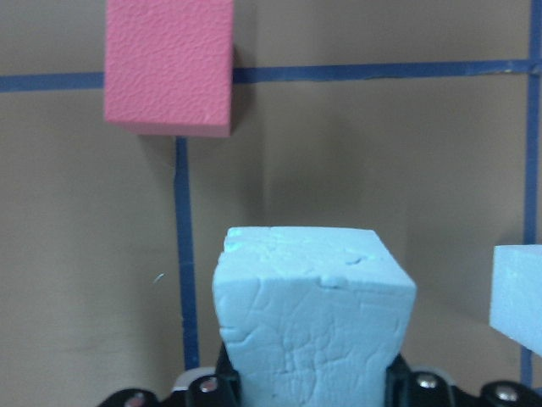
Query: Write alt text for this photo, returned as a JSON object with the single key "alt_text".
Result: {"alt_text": "A robot gripper holding a light blue block above a surface with blue tape lines, with a pink block and another light blue block nearby."}
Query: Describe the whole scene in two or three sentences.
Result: Black gripper fingers hold a light blue block over a dull brownish-grey surface marked with strips of blue tape. A pink block sits at the upper left, and another light blue block is partly cut off at the right edge.
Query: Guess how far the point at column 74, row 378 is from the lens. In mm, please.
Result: 256
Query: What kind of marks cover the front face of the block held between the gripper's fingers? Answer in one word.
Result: Creases
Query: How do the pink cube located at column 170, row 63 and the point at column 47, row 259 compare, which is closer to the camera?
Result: pink cube located at column 170, row 63
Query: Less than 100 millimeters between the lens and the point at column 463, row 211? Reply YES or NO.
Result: NO.
